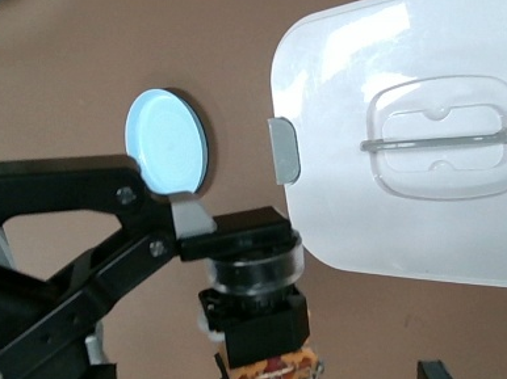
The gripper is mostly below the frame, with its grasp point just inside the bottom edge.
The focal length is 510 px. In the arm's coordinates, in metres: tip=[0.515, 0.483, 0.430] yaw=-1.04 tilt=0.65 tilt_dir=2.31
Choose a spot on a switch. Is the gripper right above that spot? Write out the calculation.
Switch: at (269, 374)
Going straight down, the gripper lands at: (504, 193)
Offset right in the image ~ -0.039 m
Offset up in the image ~ -0.043 m
Image right, in the arm's axes = (cos(yaw), sin(yaw)) = (cos(-1.04), sin(-1.04)) = (0.506, -0.862)
Image up, in the arm's axes = (-sin(yaw), cos(yaw)) = (0.862, 0.506)
Move = offset right * image right + offset up * image up = -0.039 * (0.506, -0.862) + (-0.043) * (0.862, 0.506) = (-0.057, 0.012) m
New position = tip + move = (0.515, 0.483) + (-0.057, 0.012) = (0.458, 0.495) m
Length of the move = sqrt((-0.057)**2 + 0.012**2) = 0.058 m
Lined up (within 0.02 m)? 0.058 >= 0.02, so no
